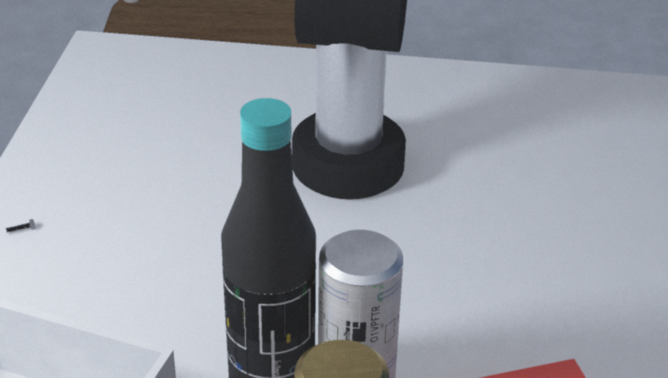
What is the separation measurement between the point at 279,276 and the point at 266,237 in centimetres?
2.8

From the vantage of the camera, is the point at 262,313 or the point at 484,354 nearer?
the point at 262,313

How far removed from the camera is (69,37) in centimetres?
276.4

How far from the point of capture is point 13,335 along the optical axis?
806 mm

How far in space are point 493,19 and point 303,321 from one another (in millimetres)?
2197

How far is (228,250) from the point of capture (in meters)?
0.731

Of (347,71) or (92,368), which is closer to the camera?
(92,368)

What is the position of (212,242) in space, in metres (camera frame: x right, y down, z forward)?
(-0.098, 0.043, 0.956)

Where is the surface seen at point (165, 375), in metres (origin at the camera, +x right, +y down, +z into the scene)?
(-0.108, 0.120, 0.760)

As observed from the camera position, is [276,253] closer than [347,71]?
Yes

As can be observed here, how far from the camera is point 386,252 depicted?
740mm

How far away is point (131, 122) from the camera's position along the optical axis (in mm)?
1091

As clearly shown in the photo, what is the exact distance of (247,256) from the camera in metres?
0.722

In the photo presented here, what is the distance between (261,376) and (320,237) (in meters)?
0.205

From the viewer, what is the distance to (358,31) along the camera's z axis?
91.5cm

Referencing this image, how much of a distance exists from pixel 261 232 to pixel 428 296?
0.763 ft

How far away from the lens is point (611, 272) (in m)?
0.934
